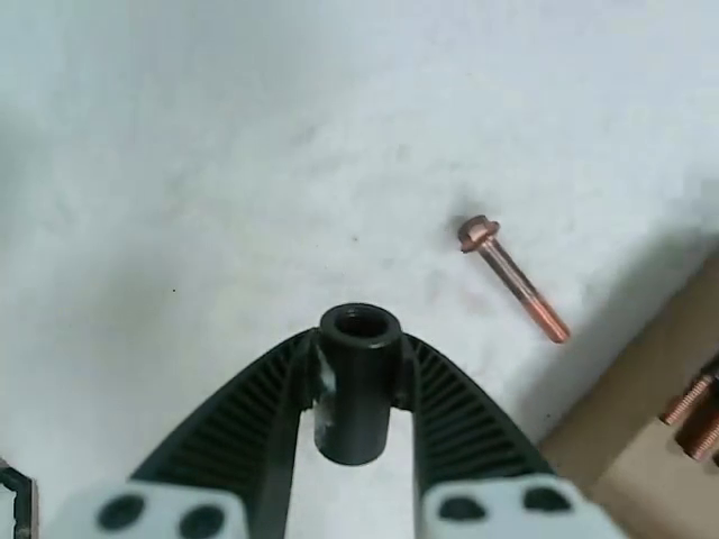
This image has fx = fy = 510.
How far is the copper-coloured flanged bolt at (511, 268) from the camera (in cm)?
24.5
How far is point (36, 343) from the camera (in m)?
0.246
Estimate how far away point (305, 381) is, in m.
0.122
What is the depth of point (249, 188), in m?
0.233
